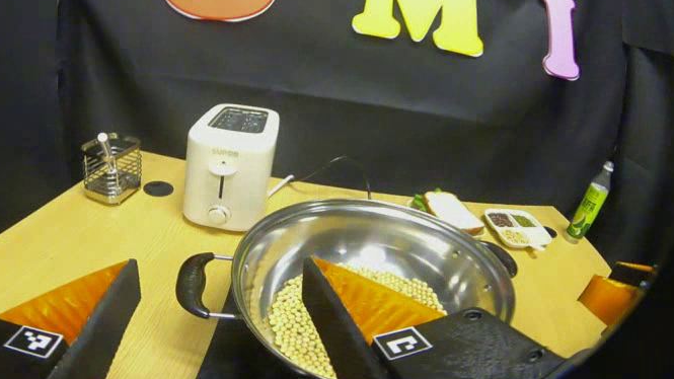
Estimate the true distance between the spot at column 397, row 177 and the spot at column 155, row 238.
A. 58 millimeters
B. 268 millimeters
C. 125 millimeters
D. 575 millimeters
D.

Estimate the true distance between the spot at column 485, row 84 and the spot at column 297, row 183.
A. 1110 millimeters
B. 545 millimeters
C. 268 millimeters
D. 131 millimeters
B.

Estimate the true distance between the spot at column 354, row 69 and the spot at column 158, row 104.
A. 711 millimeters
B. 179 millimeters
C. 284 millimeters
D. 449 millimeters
D.

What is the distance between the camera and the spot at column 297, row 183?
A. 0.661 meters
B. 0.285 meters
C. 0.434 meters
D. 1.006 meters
A.

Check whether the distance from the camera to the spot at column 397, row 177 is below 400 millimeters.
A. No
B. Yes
A.

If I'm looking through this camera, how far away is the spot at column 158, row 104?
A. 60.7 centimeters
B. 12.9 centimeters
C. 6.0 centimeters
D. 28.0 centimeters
A.

